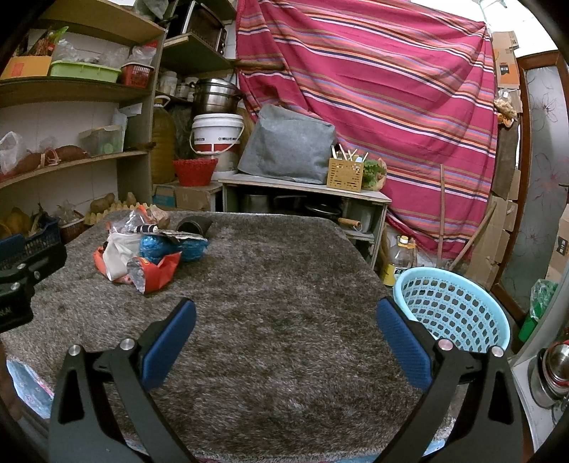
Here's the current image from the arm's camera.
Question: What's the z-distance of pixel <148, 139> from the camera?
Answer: 31 inches.

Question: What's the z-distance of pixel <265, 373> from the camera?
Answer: 7 inches.

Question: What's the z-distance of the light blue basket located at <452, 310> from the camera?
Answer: 14 inches.

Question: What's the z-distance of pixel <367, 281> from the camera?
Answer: 14 inches.

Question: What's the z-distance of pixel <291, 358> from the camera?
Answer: 8 inches.

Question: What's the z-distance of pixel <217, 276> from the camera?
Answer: 13 inches.

